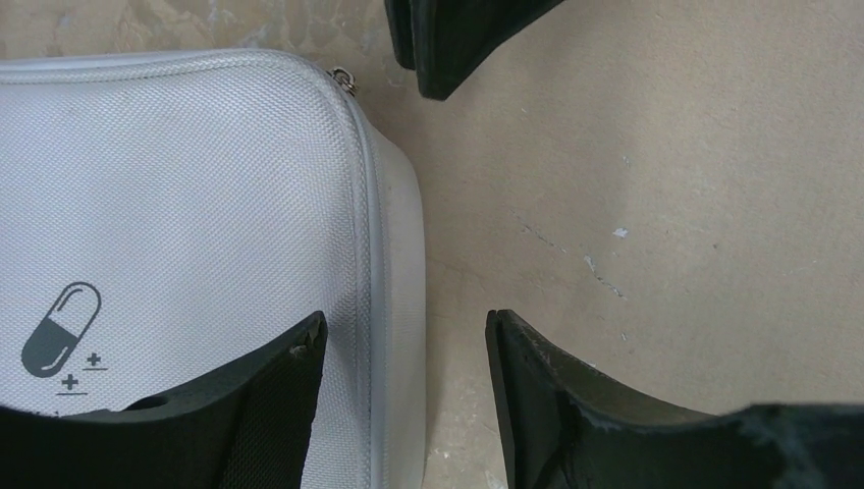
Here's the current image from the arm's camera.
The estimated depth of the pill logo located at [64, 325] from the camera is 6.6in.
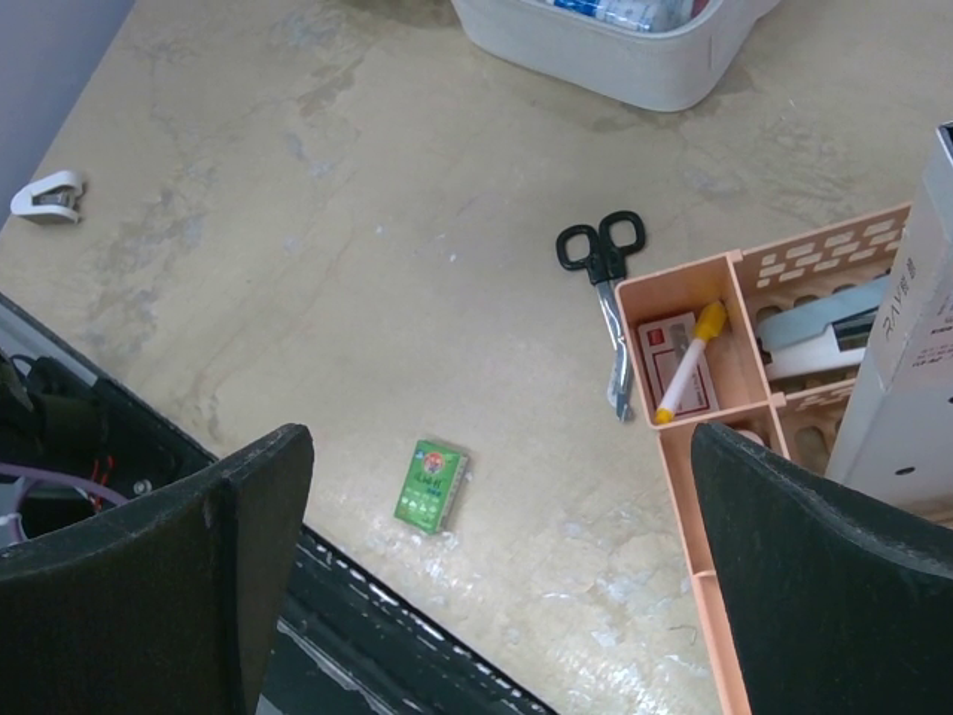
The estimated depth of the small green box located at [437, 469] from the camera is 17.6in.
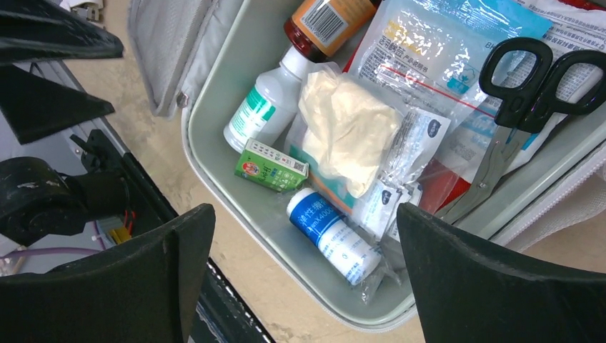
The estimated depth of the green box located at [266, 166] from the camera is 10.1in.
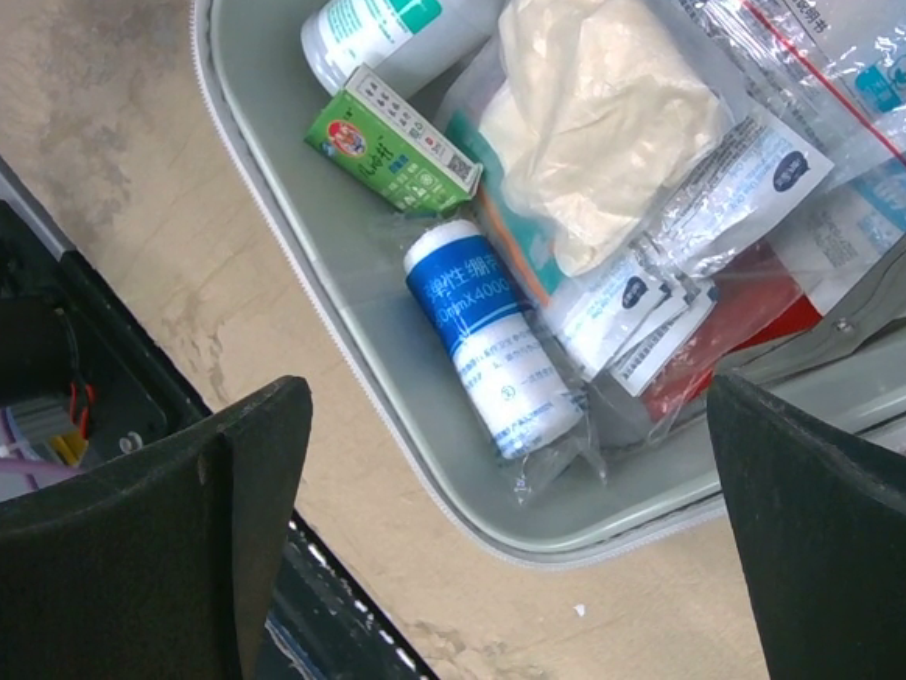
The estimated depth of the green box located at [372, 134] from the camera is 9.2in.
